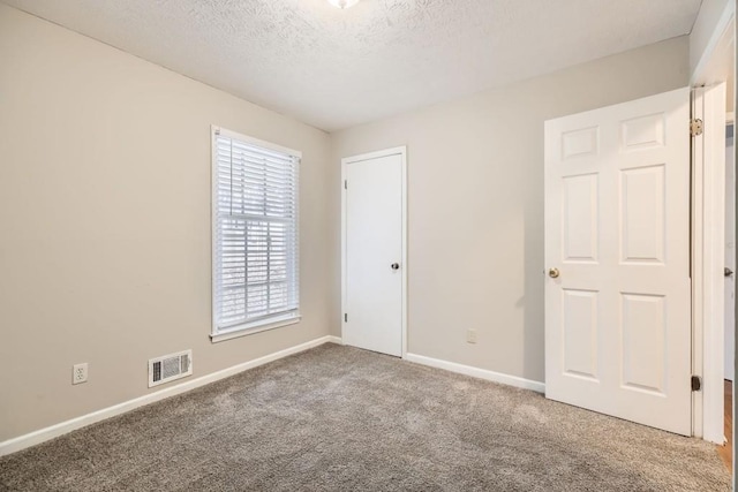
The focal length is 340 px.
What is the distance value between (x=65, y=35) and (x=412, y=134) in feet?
8.52

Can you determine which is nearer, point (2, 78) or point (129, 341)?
point (2, 78)

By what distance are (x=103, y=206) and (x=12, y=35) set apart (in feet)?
3.28

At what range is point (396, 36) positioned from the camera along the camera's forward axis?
7.02 ft

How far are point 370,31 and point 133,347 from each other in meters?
2.62

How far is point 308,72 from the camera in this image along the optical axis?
102 inches

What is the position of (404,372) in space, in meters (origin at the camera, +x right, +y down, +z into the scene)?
(0.31, 1.13, 3.02)

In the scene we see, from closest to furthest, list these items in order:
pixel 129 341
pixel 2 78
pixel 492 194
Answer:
pixel 2 78, pixel 129 341, pixel 492 194

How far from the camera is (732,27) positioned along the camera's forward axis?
4.82 ft

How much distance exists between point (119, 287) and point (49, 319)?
15.2 inches

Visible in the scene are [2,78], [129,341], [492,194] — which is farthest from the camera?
[492,194]

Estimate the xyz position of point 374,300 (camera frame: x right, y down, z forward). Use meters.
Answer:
(0.06, 0.58, 3.62)

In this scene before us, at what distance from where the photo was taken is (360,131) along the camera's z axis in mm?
3721

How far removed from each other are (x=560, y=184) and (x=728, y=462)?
1766 mm

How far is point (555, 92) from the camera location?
258 centimetres

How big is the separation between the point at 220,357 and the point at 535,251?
2.72 metres

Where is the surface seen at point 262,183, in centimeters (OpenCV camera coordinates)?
(-101, -59, 324)

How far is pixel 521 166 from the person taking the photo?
2.72 m

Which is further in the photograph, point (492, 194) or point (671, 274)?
point (492, 194)

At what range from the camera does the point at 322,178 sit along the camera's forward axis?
3908 millimetres

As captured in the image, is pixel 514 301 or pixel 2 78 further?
pixel 514 301

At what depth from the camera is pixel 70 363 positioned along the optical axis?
2.09 metres

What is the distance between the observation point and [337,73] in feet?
8.54
